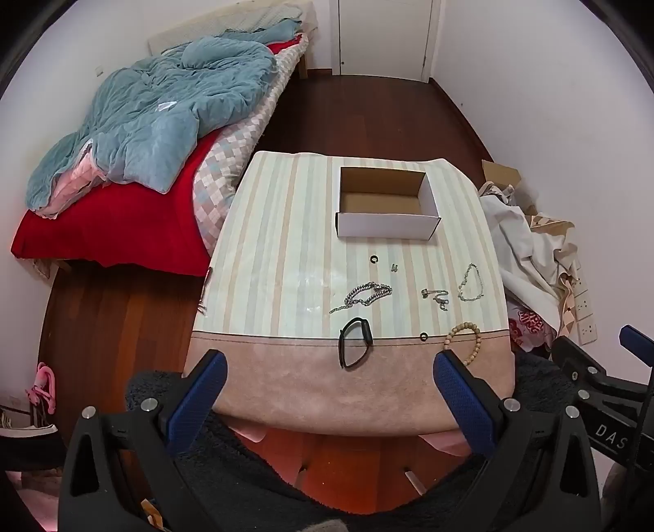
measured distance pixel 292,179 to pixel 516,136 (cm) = 117
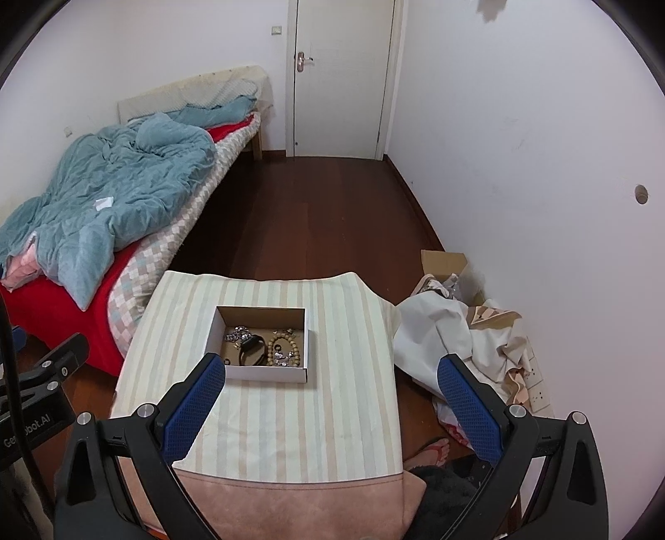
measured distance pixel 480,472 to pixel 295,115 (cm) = 268
